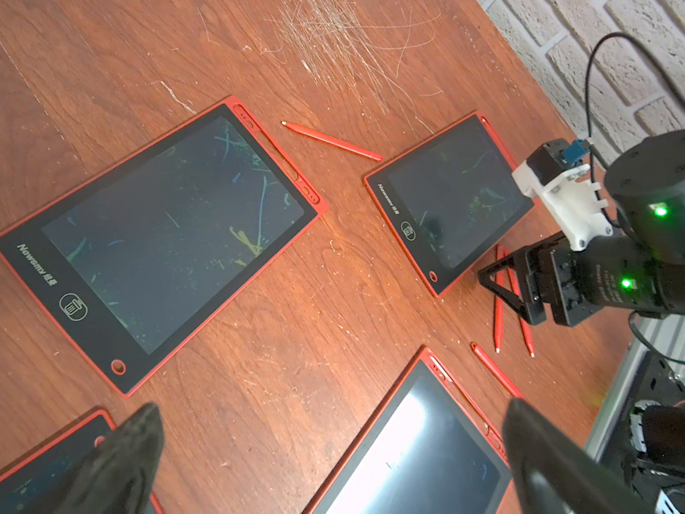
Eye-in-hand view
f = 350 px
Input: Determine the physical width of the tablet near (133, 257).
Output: It's about 14.1 centimetres across.
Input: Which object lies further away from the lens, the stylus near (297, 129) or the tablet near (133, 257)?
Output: It's the stylus.
